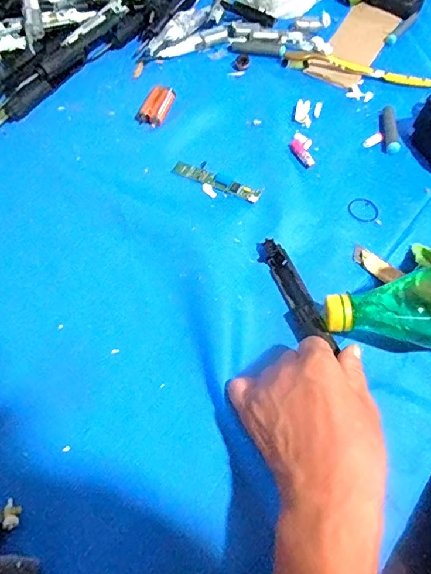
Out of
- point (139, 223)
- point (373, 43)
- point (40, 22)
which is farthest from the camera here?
point (373, 43)

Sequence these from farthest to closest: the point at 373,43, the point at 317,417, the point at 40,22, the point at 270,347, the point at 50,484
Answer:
the point at 373,43, the point at 40,22, the point at 270,347, the point at 50,484, the point at 317,417

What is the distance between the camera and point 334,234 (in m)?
0.412

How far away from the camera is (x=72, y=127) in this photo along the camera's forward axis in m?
0.478

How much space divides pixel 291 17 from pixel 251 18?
6.7 cm

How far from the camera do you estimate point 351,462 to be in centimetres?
24.2

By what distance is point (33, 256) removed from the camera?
1.287 feet

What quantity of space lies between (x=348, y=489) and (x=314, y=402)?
0.166 ft

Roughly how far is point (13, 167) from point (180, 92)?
0.677ft

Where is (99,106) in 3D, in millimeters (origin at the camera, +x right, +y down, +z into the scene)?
(-134, -210, 493)

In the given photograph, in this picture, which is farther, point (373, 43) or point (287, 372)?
point (373, 43)

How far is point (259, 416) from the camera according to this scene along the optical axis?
28.1cm

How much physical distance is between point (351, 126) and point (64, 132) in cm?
32.4

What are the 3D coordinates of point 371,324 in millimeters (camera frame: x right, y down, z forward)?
(129, 31, 352)

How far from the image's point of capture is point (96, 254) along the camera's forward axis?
0.395 meters

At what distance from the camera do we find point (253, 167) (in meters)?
0.445

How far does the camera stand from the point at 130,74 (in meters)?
0.521

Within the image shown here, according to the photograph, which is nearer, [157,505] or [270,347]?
[157,505]

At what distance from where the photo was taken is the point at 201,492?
305 millimetres

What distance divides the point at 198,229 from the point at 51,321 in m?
0.155

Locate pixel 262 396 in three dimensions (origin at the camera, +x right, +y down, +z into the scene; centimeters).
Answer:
(3.1, 7.3, 28.5)

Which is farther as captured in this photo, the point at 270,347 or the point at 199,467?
the point at 270,347

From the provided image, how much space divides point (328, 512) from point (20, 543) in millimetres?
199
